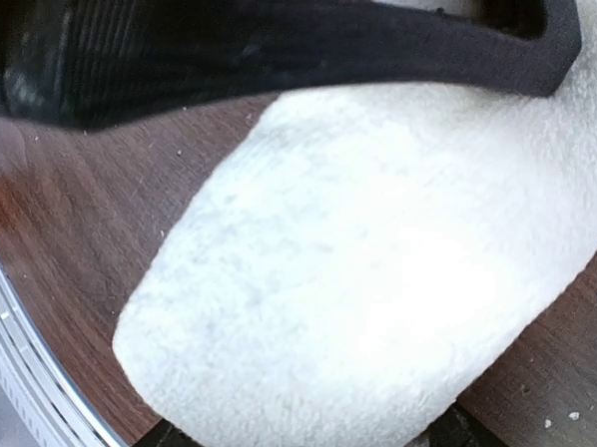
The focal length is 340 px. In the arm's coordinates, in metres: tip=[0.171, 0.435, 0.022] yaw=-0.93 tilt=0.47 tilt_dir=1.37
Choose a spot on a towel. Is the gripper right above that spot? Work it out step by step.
Towel: pixel (356, 263)
Where the gripper would land: (328, 400)
Gap right in the image ≈ 0.017 m
Gap up in the image ≈ 0.052 m
Image right, in the arm's axes = (cos(yaw), sin(yaw)) = (cos(-0.93), sin(-0.93)) = (0.598, -0.802)
Image up, in the arm's axes = (-sin(yaw), cos(yaw)) = (0.802, 0.598)
Move = gap right × image right + gap up × image up = 0.017 × (0.598, -0.802) + 0.052 × (0.802, 0.598) = (0.052, 0.017) m
Target = tip + move = (0.171, 0.435) + (0.052, 0.017) = (0.223, 0.452) m
Distance to move = √(0.052² + 0.017²) = 0.055 m
Lined up (within 0.02 m)? 0.055 ≥ 0.02, so no
